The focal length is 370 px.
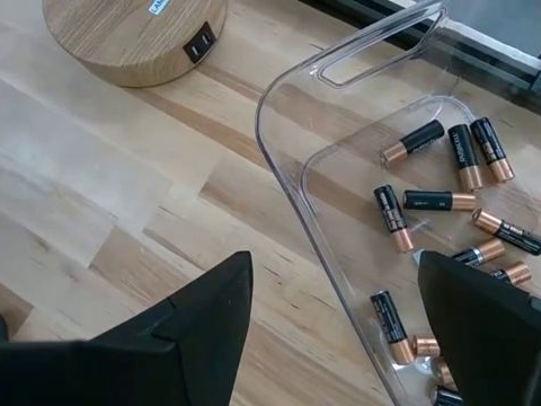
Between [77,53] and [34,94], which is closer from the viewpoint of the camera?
[77,53]

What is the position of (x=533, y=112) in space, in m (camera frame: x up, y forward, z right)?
(0.070, 0.263, 0.203)

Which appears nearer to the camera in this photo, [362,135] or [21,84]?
[362,135]

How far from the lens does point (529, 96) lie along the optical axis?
0.258 metres

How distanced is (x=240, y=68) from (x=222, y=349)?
269mm

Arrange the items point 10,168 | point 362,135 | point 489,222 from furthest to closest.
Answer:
point 10,168 > point 362,135 > point 489,222

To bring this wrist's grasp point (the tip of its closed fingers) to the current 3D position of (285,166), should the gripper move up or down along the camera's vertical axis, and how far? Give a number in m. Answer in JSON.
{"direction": "up", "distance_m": 0.047}

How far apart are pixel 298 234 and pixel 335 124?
0.091 m

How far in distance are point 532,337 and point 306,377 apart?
225mm

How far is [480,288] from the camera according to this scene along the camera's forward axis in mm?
75

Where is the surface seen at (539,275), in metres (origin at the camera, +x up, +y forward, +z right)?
(-0.052, 0.243, 0.193)

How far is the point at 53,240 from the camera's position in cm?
30.5

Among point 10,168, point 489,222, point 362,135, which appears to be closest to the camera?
point 489,222

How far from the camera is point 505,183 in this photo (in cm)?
25.8

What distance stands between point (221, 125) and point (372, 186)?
13.0cm

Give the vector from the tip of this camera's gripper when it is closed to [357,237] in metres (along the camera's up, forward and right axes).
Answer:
(-0.007, 0.161, 0.044)

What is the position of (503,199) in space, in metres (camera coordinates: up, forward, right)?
(0.003, 0.256, 0.173)

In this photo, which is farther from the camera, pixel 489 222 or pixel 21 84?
pixel 21 84

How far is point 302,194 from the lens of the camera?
281 millimetres

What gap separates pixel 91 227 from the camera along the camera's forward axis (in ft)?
0.991

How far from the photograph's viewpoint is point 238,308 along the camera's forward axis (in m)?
0.089

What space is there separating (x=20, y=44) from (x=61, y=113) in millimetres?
80

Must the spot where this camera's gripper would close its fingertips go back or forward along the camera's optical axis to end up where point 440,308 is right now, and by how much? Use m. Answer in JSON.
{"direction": "back", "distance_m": 0.019}

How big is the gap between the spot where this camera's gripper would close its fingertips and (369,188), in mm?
177

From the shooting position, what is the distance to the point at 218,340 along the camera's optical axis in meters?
0.077

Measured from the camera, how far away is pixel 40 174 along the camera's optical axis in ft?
1.041

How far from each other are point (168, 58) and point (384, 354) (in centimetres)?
27.1
